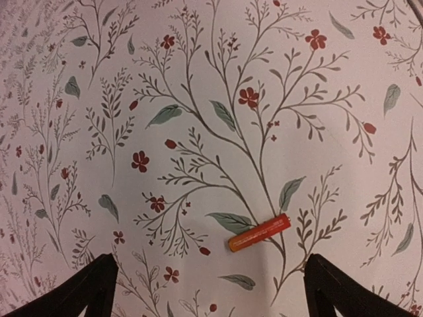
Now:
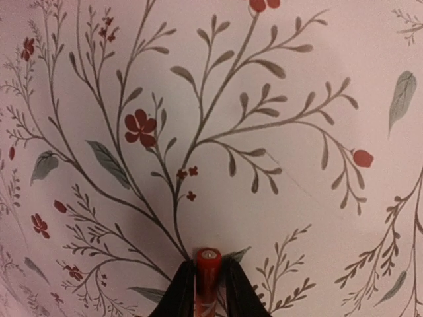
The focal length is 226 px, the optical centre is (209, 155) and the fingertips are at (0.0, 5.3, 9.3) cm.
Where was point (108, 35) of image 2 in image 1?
[233, 47]
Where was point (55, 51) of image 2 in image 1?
[193, 48]
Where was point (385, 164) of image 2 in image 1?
[384, 133]
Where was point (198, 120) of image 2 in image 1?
[282, 97]
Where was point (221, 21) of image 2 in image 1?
[296, 51]
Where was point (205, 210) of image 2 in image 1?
[280, 148]
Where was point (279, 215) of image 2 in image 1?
[323, 155]
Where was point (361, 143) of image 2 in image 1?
[368, 119]
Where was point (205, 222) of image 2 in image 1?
[279, 156]
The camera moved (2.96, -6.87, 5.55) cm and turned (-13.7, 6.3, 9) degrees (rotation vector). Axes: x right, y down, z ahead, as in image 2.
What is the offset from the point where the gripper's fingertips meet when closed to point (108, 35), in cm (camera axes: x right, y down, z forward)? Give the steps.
In image 1: (233, 47)
Lens distortion: too large to triangulate
Estimated depth ≈ 8.2 cm
Right of the camera ≈ -4.4 cm
Down from the camera ≈ -5.2 cm
From the fingertips = (right, down, depth) - fingertips = (-4.4, -5.2, 8.2) - (0.0, 5.3, 9.3) = (-4.4, -10.5, -1.1) cm
Between the fingers? no
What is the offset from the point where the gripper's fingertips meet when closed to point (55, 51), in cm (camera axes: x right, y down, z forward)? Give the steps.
In image 1: (193, 48)
Lens distortion: too large to triangulate
Estimated depth ≈ 8.6 cm
Right of the camera ≈ -7.7 cm
Down from the camera ≈ -5.1 cm
From the fingertips = (right, down, depth) - fingertips = (-7.7, -5.1, 8.6) - (0.0, 5.3, 9.3) = (-7.7, -10.4, -0.7) cm
Between the fingers? no
